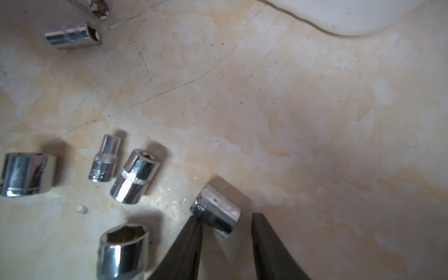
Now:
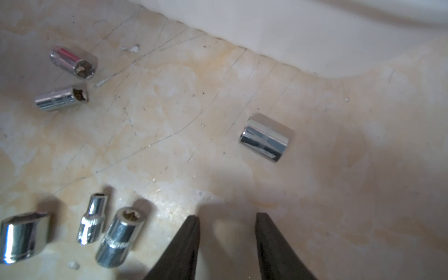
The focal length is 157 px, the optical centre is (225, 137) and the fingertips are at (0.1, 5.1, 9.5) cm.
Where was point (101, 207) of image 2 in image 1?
[114, 148]
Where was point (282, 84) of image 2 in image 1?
[299, 40]
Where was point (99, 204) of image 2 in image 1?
[113, 144]
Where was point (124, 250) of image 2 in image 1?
[141, 187]
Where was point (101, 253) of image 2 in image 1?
[117, 189]
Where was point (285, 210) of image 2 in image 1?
[298, 158]
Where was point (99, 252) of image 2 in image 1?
[113, 189]
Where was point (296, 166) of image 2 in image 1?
[309, 118]
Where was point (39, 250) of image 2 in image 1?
[45, 188]
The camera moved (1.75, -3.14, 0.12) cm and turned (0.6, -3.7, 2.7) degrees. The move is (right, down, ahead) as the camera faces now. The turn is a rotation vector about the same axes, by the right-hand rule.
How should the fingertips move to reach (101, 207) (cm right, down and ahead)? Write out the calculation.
Match in image 1: (114, 148)
Lens distortion: small
With the camera's turn undone = (114, 148) rotated by (-0.6, 3.7, -2.7) degrees = (129, 154)
Shift in y = 154 − 207 = -53 px
Pixels from centre = 154 − 137 = 17 px
Depth = (focal length × move down − pixels from centre × move ahead) ÷ shift = (157 × (-3.14) − 17 × 0.12) ÷ (-53) = (-492.98 − 2.04) ÷ (-53) = -495.02 ÷ (-53) = 9.3 cm
Right of the camera ≈ -7.4 cm
Down from the camera ≈ 3.9 cm
Offset = (right, down, depth) − fingertips = (-7.4, 3.9, 9.3) − (0.1, 5.1, 9.5) = (-7.5, -1.2, -0.2) cm
Is that point where the fingertips would close? no
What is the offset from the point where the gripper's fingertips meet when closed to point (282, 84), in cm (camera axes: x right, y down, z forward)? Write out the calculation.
Match in image 1: (299, 40)
Lens distortion: small
With the camera's turn undone = (299, 40) rotated by (-0.6, 3.7, -2.7) degrees = (306, 35)
Shift in y = 35 − 84 = -49 px
Pixels from centre = 35 − 137 = -102 px
Depth = (focal length × move down − pixels from centre × move ahead) ÷ shift = (157 × (-3.14) − (-102) × 0.12) ÷ (-49) = (-492.98 − (-12.24)) ÷ (-49) = -480.74 ÷ (-49) = 9.8 cm
Right of the camera ≈ 3.6 cm
Down from the camera ≈ -3.1 cm
Offset = (right, down, depth) − fingertips = (3.6, -3.1, 9.8) − (0.1, 5.1, 9.5) = (3.5, -8.2, 0.3) cm
Is that point where the fingertips would close? no
